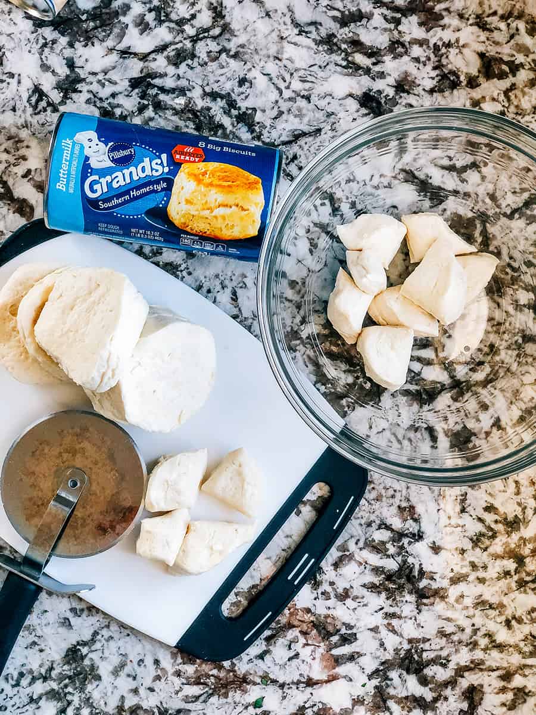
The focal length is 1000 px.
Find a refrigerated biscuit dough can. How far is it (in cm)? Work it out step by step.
Position in the image: (160, 186)
Edges: (49, 168), (274, 203)
Size in the image = sqrt((274 - 49)**2 + (203 - 168)**2) = 228 px
Actual size ~ 15.7 cm
Distance from the camera = focal length * actual size / size in the image = 1000 * 15.7 / 228 = 68.9 cm
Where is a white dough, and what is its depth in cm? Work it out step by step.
Position in the image: (162, 375)
Edges: (125, 420), (201, 328)
Size in the image = sqrt((201 - 125)**2 + (420 - 328)**2) = 119 px
Actual size ~ 8.5 cm
Distance from the camera = focal length * actual size / size in the image = 1000 * 8.5 / 119 = 71.4 cm
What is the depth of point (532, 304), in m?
0.739
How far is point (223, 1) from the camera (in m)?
0.741
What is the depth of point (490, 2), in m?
0.741
